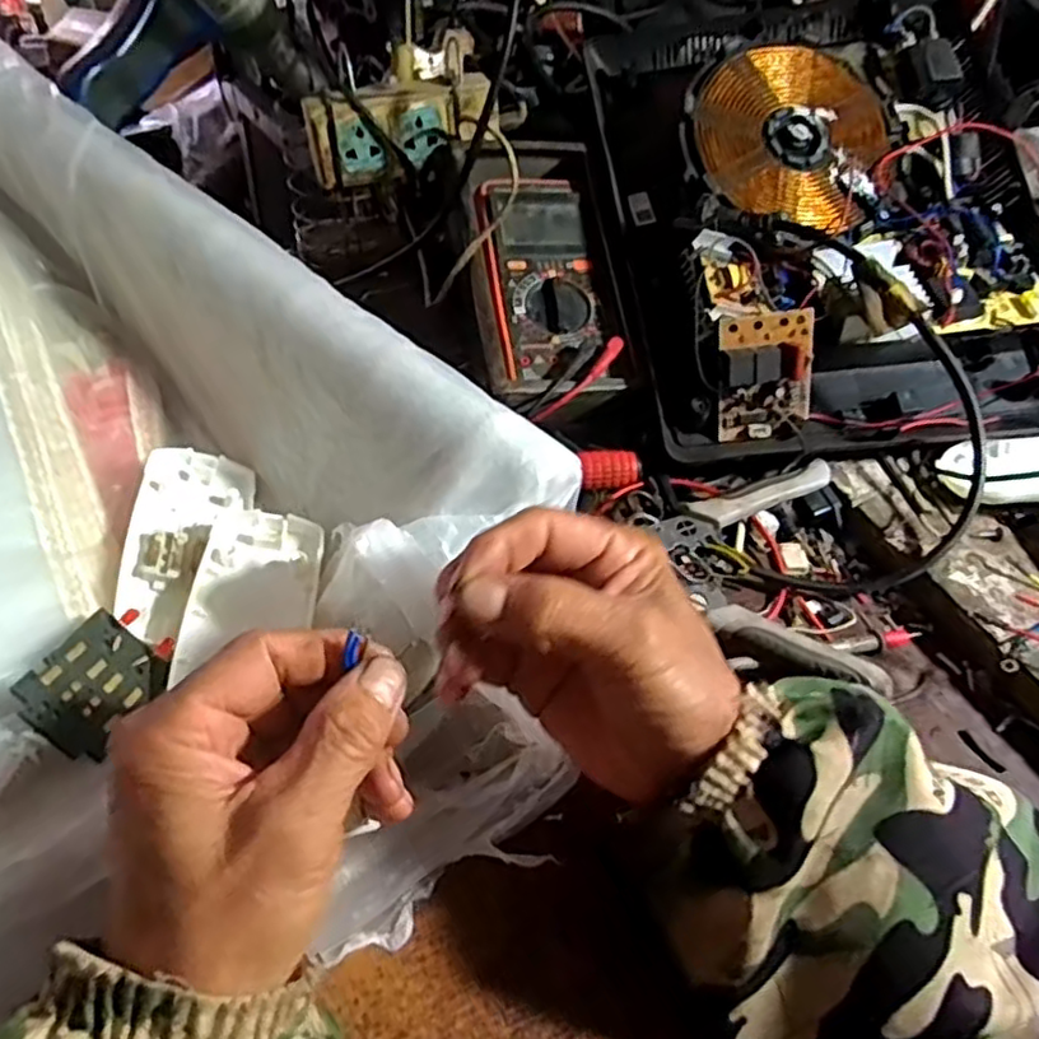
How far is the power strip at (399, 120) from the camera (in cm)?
54.4
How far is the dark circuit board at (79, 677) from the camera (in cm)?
30.8
